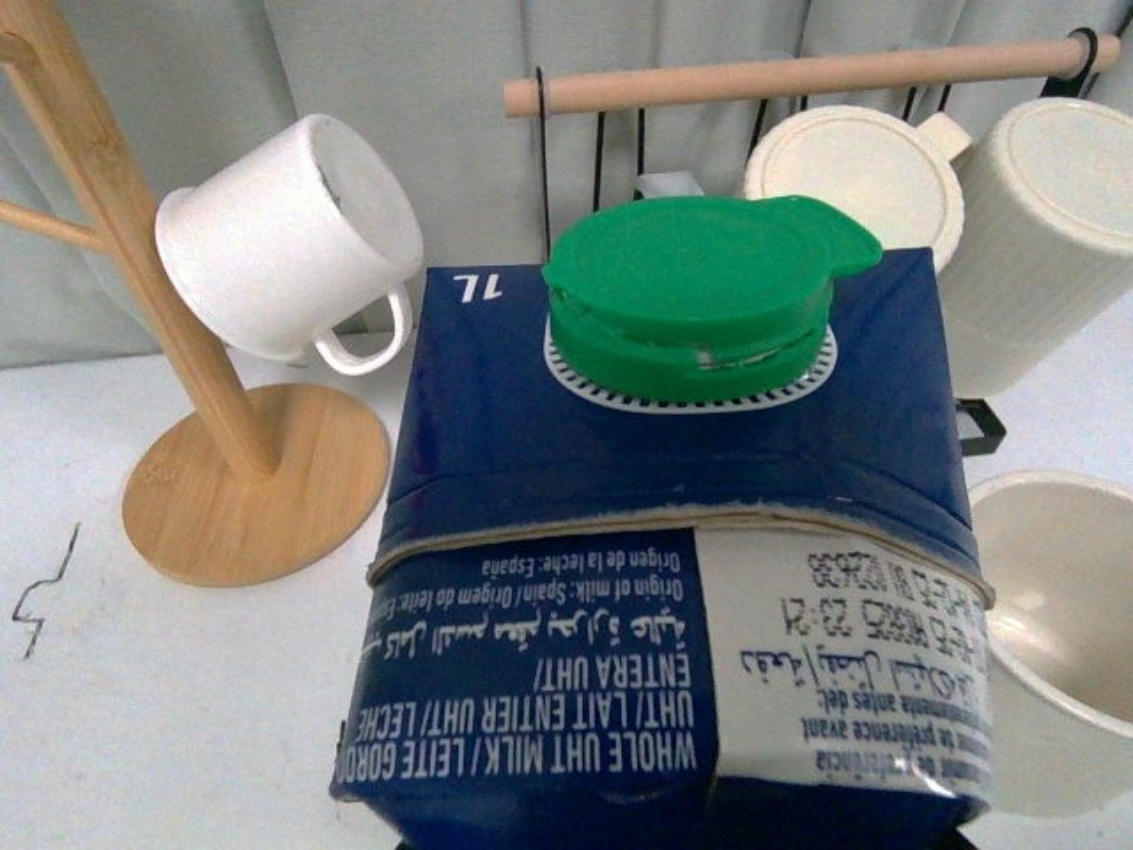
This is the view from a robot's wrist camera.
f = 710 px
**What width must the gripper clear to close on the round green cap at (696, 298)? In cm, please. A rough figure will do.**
3 centimeters

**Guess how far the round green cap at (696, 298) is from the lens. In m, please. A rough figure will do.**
0.07 meters

